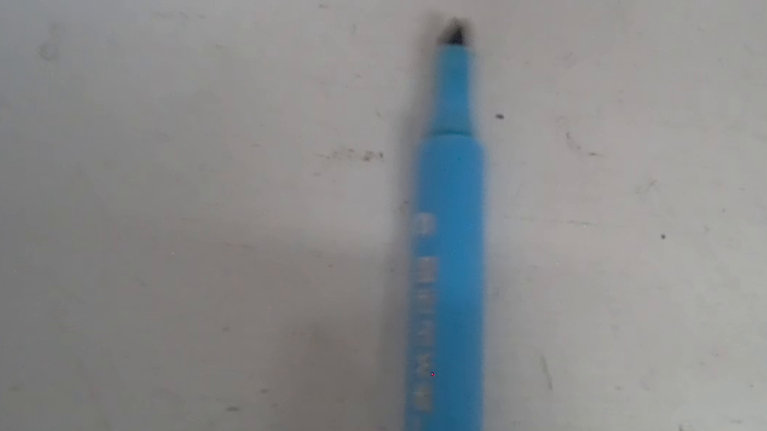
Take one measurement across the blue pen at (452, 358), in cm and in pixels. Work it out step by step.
True size ≈ 1.4 cm
Edges: (407, 357), (482, 359)
Size in the image = sqrt((482 - 407)^2 + (359 - 357)^2) = 75 px
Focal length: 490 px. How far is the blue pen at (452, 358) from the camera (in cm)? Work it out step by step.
Distance = focal length * true size / size in the image = 490 * 1.4 / 75 = 9.1 cm
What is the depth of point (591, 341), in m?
0.106
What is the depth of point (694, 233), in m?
0.111
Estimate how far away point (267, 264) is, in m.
0.099
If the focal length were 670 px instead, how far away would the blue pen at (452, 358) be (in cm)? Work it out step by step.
Distance = focal length * true size / size in the image = 670 * 1.4 / 75 = 12.5 cm
